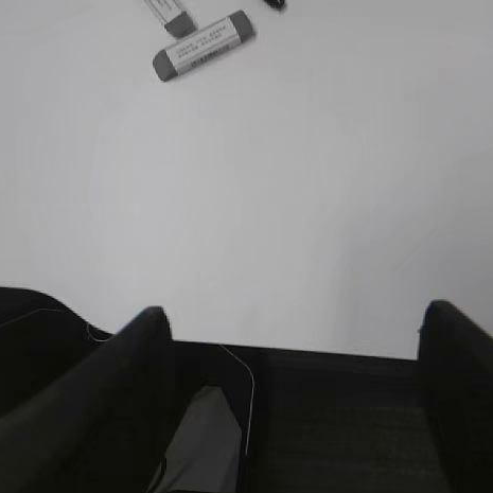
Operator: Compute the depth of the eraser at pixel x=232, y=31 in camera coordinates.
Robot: around 31.6 centimeters
